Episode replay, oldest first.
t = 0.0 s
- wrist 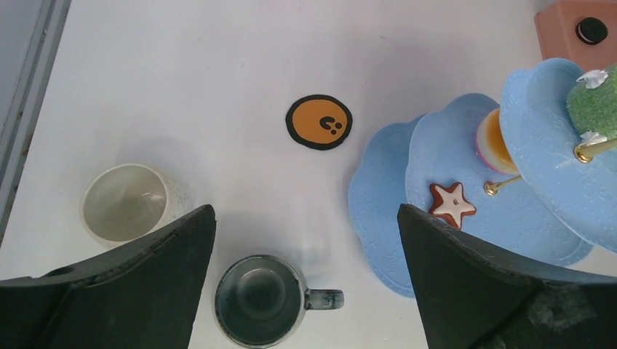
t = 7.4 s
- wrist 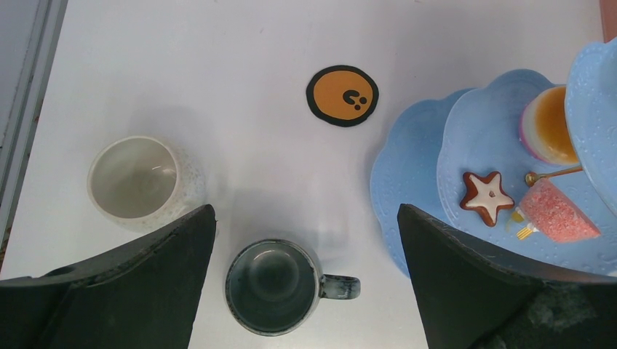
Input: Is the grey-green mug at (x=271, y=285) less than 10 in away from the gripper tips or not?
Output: yes
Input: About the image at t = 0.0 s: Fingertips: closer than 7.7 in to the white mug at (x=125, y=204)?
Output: no
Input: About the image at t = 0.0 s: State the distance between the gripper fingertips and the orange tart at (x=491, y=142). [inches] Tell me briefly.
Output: About 9.4 in.
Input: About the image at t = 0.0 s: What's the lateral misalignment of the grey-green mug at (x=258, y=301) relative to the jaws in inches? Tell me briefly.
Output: 2.2 in left.
